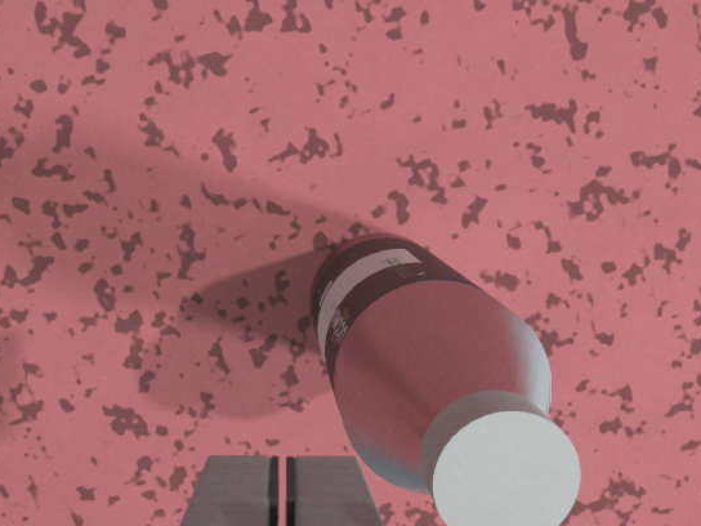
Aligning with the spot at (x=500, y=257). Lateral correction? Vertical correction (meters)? Right 0.088 metres, then up 0.006 metres.
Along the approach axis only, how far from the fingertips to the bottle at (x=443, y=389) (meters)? Approximately 0.062 metres.
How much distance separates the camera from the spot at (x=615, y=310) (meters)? Approximately 0.332 metres.
